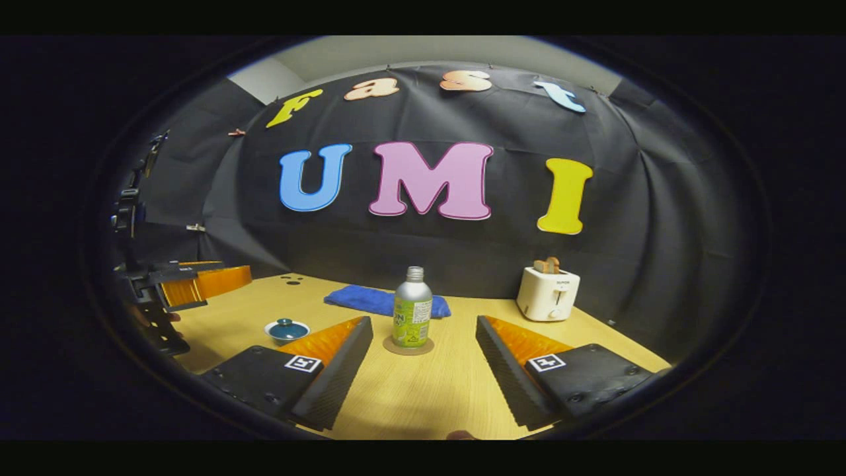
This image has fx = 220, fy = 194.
1. A tight bounding box around the bottle at (412,298) must grow to also include the white toaster. Which side edge has to be pushed outward, the right or left one?
right
2. Counting objects from the left edge of the photo, would the white toaster be counted before the bottle at (412,298)?
no
